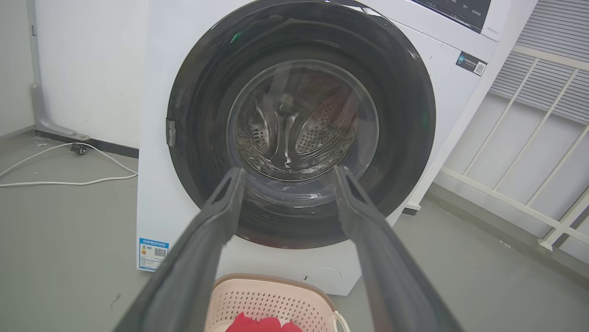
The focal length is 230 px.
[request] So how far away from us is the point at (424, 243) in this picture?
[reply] 116.0 centimeters
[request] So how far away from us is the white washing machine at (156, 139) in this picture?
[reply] 42.9 centimeters
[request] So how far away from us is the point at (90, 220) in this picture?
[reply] 70.2 centimeters
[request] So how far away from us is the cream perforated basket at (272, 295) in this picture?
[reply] 55.9 centimeters
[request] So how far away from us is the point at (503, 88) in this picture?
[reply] 145.6 centimeters
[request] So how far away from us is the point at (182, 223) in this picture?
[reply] 52.0 centimeters
